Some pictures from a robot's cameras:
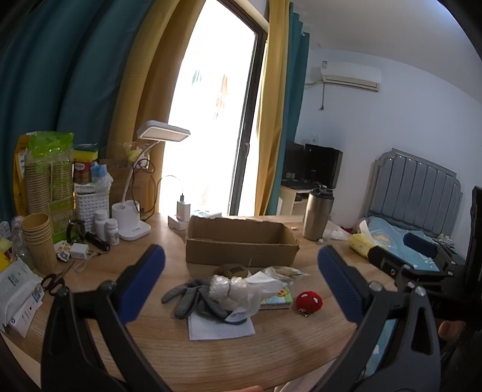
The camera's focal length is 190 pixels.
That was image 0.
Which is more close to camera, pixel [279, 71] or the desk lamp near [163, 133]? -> The desk lamp near [163, 133]
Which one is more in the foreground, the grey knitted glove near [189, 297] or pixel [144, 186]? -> The grey knitted glove near [189, 297]
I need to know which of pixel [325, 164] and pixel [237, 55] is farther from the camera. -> Pixel [325, 164]
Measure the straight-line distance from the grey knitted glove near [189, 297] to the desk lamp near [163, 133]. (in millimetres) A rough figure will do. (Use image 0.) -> 314mm
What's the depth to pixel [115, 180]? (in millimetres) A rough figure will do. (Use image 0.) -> 442mm
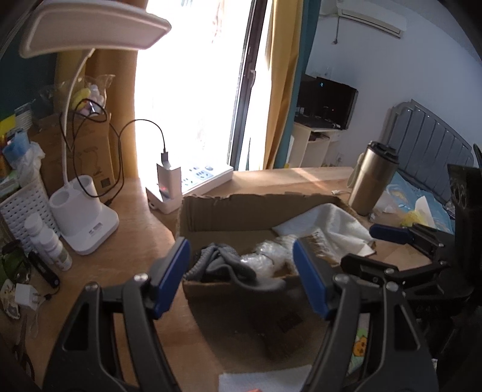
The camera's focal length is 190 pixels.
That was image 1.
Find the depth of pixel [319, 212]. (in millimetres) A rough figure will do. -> 285mm
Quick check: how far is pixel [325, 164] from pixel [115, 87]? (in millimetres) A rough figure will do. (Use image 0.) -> 1982mm
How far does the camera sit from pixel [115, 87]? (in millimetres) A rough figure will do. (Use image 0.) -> 487mm
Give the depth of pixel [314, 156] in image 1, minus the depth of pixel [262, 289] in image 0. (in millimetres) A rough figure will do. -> 1251mm
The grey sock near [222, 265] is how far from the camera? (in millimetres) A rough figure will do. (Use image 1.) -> 156mm
